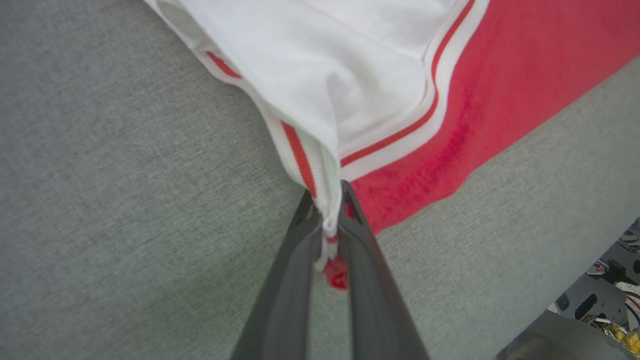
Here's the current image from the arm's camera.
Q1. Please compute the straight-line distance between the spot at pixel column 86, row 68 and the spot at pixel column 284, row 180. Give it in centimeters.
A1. Roughly 9.7cm in a straight line.

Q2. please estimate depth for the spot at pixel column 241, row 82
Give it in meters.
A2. Around 0.104m.

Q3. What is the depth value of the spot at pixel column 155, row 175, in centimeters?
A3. Close to 10.2cm.

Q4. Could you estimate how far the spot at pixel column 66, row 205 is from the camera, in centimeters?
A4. The camera is 9.7cm from the spot at pixel column 66, row 205.

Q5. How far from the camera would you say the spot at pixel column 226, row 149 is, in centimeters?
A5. I'd say 10.7cm.

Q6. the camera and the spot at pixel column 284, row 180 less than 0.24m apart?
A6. yes

